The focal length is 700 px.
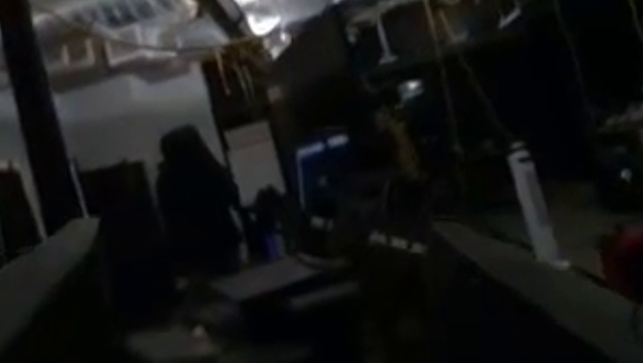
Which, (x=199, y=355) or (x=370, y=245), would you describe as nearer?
(x=370, y=245)

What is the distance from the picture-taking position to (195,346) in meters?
1.350

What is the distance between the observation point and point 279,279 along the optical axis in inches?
52.87

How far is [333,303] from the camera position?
125.2 centimetres

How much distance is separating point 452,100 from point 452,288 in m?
5.474

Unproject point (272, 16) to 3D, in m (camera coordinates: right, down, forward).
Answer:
(-0.376, -1.256, 5.286)

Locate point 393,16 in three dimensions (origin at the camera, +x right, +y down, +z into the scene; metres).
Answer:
(0.545, -1.287, 5.534)

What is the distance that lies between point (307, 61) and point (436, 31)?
13.859 feet

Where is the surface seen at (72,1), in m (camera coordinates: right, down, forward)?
(-1.660, -1.200, 4.434)

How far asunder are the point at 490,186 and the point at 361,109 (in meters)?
4.191

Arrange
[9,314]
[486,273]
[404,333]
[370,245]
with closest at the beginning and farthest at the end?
[9,314] < [486,273] < [370,245] < [404,333]

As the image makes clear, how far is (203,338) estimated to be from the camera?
4.681ft

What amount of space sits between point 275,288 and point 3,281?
124.4 centimetres

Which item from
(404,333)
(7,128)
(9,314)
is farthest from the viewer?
(7,128)

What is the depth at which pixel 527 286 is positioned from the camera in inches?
3.43

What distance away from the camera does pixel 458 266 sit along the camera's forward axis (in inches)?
3.95

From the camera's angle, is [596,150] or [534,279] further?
[596,150]

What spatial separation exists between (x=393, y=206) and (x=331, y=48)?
745 mm

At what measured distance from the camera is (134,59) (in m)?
5.170

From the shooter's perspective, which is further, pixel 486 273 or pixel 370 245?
pixel 370 245

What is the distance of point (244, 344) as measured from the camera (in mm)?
1326

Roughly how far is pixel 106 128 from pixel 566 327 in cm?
528.6

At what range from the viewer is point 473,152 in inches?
213.28
